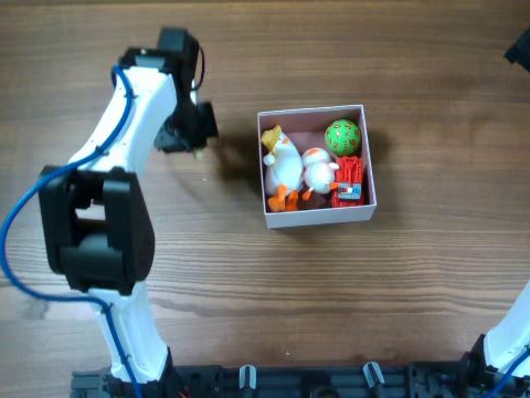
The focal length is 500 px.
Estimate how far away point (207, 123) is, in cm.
80.4
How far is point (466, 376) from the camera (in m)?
0.71
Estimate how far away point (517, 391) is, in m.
0.69
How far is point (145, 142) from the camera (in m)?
0.56
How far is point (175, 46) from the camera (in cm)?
70.4
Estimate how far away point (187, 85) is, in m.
0.67
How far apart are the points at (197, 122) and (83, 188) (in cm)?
29.2
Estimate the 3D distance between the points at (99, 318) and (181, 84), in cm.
30.3
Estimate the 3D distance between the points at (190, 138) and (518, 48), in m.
0.54
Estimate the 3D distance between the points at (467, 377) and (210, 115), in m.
0.55
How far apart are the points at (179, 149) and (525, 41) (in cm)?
57.6
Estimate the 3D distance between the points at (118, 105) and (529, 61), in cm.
61.0
